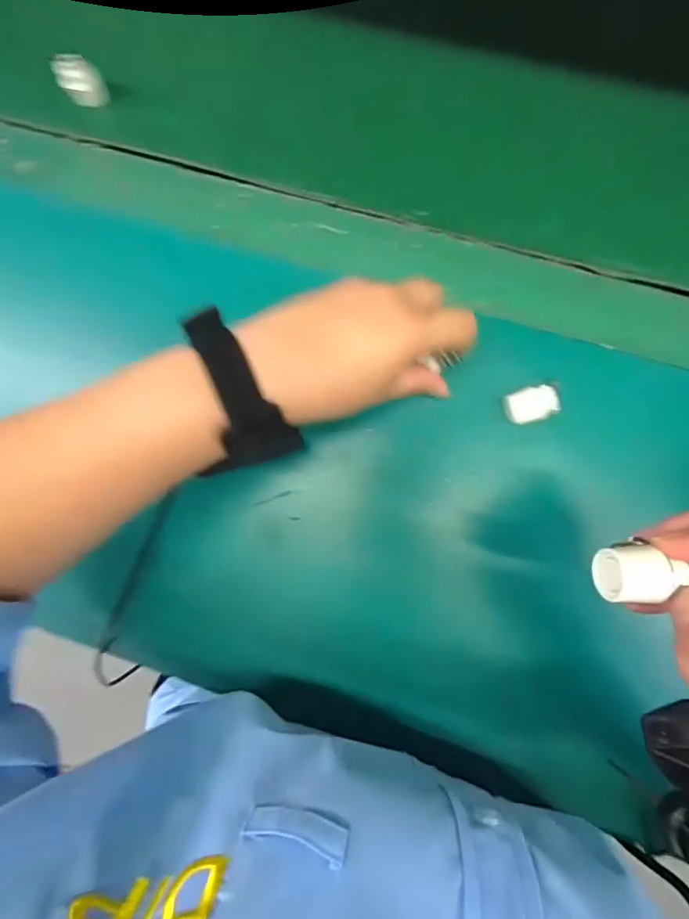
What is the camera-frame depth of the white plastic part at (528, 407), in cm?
32.1
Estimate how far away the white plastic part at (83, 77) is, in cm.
37.3
